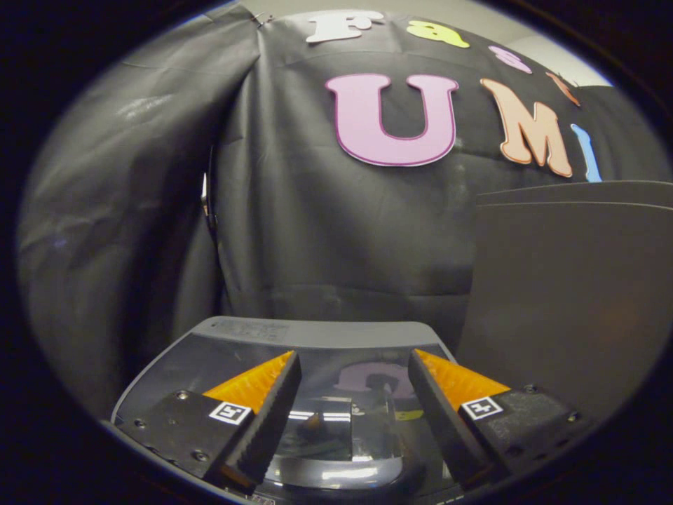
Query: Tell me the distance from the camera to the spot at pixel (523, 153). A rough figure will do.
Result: 0.22 m
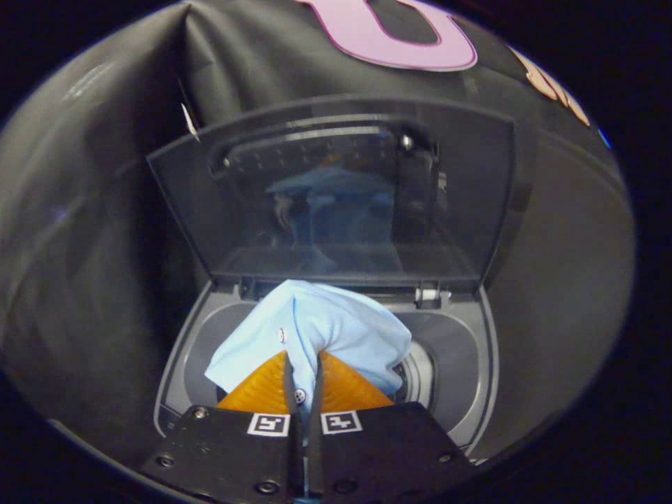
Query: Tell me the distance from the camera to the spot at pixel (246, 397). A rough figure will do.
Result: 0.07 m
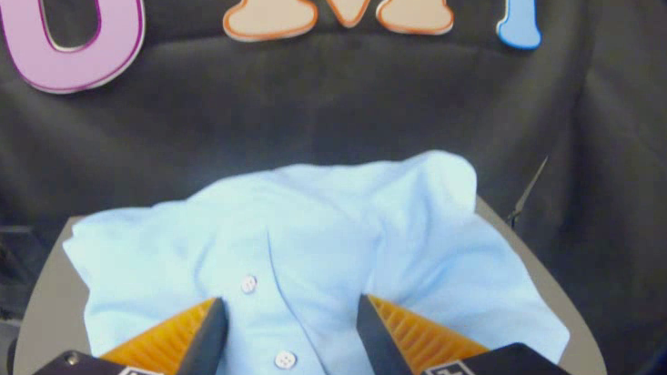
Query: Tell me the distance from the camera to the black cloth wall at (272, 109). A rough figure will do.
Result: 0.38 m
